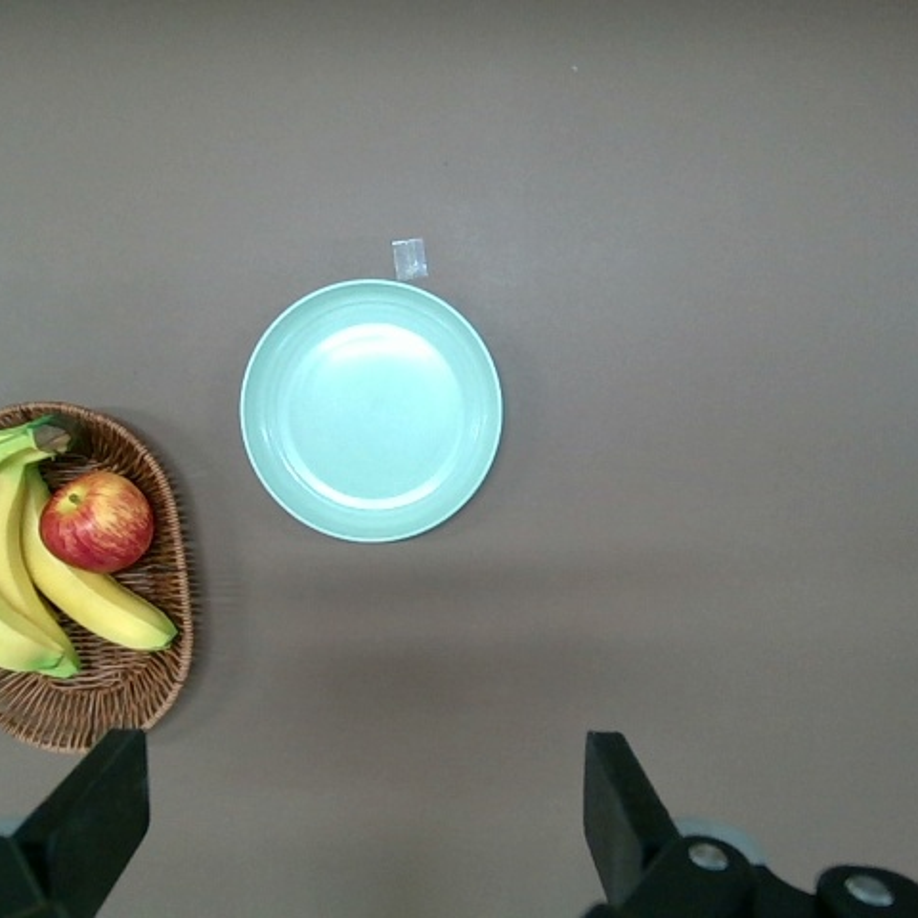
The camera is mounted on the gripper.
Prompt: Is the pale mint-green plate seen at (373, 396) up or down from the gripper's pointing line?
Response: Up

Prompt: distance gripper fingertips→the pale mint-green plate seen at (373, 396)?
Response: About 16.8 inches

